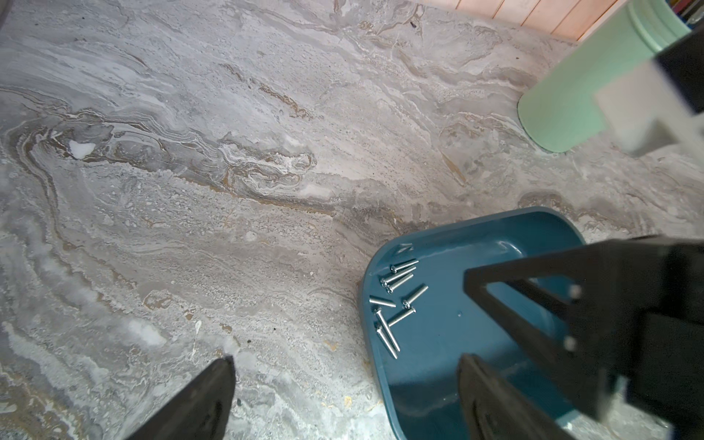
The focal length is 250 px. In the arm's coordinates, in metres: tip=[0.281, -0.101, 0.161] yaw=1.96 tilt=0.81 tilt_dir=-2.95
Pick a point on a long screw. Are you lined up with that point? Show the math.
Long screw: pixel (385, 324)
Where the gripper would land if lowered straight down: (314, 333)
Error right in the picture: about 0.069 m
Error up in the picture: about 0.006 m
Picture right, in the arm's axes = (cos(yaw), sin(yaw)) = (cos(1.96), sin(1.96)) = (-0.379, 0.925)
Picture up, in the arm's axes = (-sin(yaw), cos(yaw)) = (-0.925, -0.379)
Move = error right * picture right + error up * picture up = 0.069 * (-0.379, 0.925) + 0.006 * (-0.925, -0.379) = (-0.032, 0.062) m
New position = tip + move = (0.281, -0.101) + (-0.032, 0.062) = (0.249, -0.039) m
Length of the move = sqrt((-0.032)^2 + 0.062^2) = 0.070 m
Lined up (within 0.02 m)? 0.070 >= 0.02, so no
